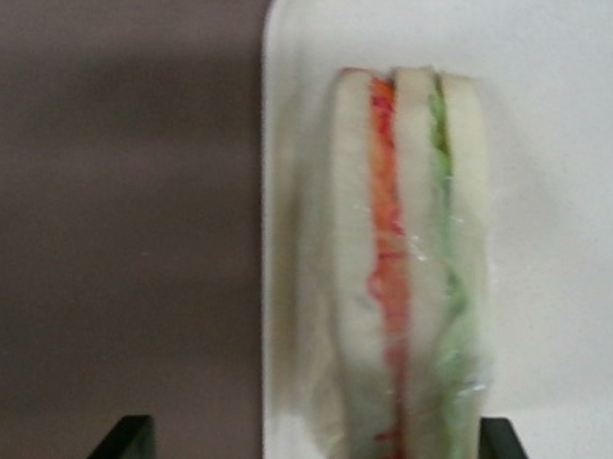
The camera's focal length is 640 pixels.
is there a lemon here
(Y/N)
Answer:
N.
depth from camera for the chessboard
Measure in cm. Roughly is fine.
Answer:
I can't see the chessboard here.
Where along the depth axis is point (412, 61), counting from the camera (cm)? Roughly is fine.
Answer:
Approximately 22 centimetres.
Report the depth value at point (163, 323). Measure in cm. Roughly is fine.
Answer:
Approximately 27 centimetres.
